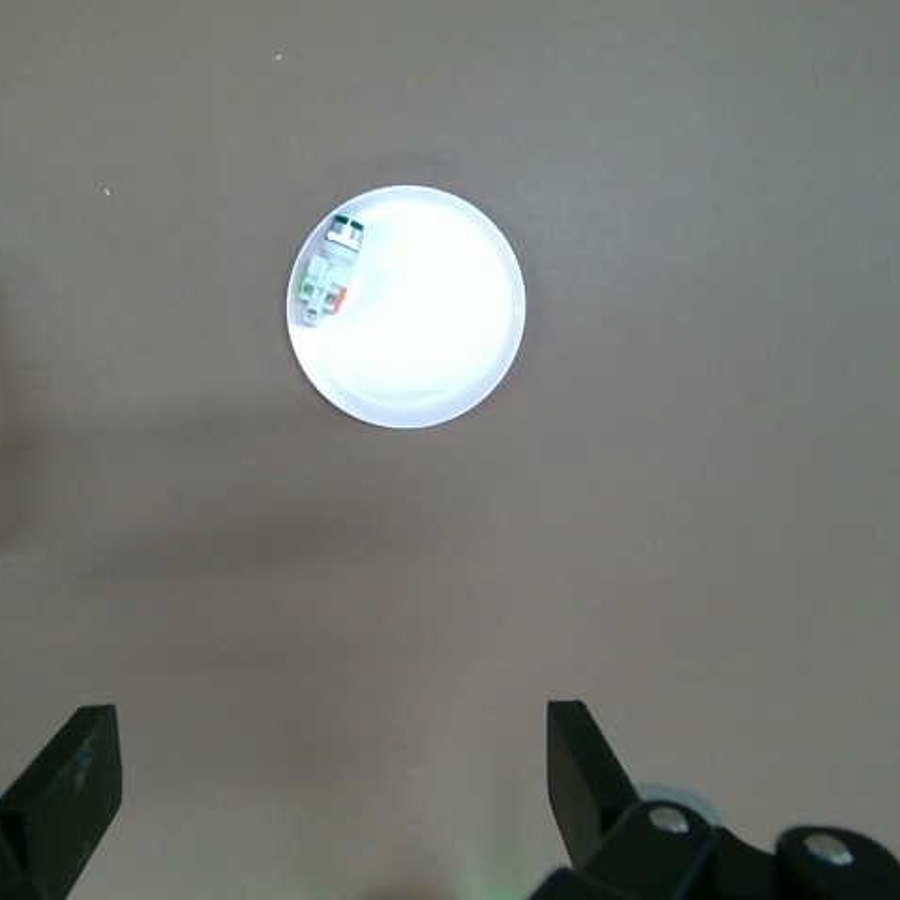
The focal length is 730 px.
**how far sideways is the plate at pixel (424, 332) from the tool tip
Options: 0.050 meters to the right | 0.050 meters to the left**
0.050 meters to the right

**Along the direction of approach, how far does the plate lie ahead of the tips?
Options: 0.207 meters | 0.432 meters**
0.432 meters

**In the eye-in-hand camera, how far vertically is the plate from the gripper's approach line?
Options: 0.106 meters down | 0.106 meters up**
0.106 meters up

